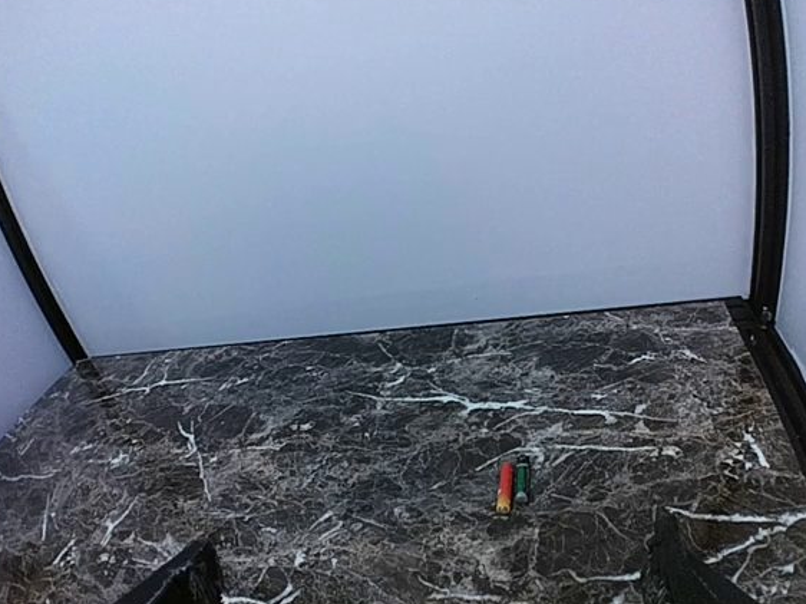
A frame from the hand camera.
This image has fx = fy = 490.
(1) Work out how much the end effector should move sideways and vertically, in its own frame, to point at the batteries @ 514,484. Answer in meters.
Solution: right by 0.063 / down by 0.178
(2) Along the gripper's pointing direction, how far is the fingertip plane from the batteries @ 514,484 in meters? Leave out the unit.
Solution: 0.210
